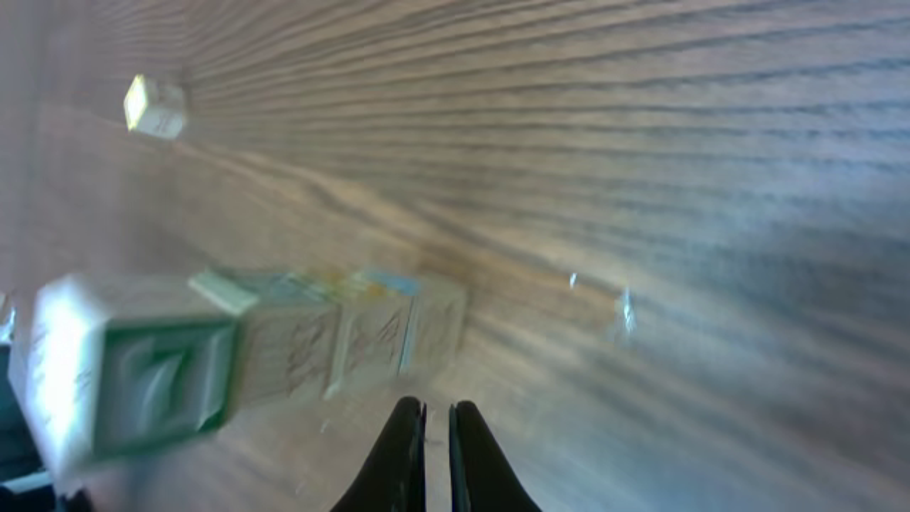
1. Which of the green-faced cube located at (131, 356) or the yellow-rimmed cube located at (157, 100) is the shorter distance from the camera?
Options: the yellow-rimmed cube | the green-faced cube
the green-faced cube
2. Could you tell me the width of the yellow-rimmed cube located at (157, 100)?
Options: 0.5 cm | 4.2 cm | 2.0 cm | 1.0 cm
4.2 cm
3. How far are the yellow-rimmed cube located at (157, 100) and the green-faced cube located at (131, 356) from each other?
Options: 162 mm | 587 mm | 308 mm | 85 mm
308 mm
